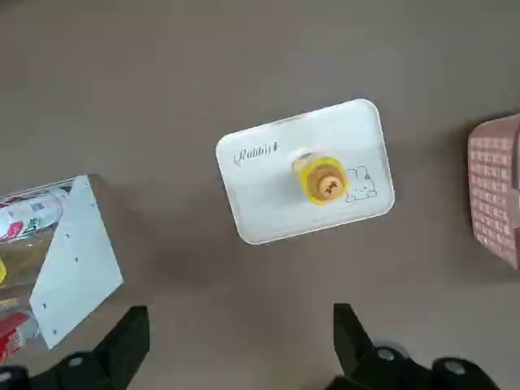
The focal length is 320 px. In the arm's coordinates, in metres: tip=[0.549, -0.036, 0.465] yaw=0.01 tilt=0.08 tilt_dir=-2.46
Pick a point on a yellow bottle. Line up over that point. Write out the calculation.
Yellow bottle: at (322, 178)
Going straight down, the gripper lands at: (273, 185)
Offset right in the picture ~ 0.067 m
Offset up in the picture ~ 0.035 m
Picture right, in the arm's axes = (cos(yaw), sin(yaw)) = (cos(0.01), sin(0.01)) = (1.000, 0.010)
Picture up, in the arm's axes = (-sin(yaw), cos(yaw)) = (-0.010, 1.000)
Move = offset right * picture right + offset up * picture up = 0.067 * (1.000, 0.010) + 0.035 * (-0.010, 1.000) = (0.067, 0.036) m
Goal = tip + move = (0.549, -0.036) + (0.067, 0.036) = (0.616, 0.000) m
Length of the move = sqrt(0.067**2 + 0.036**2) = 0.076 m
Already lined up (within 0.02 m)? 0.076 >= 0.02, so no
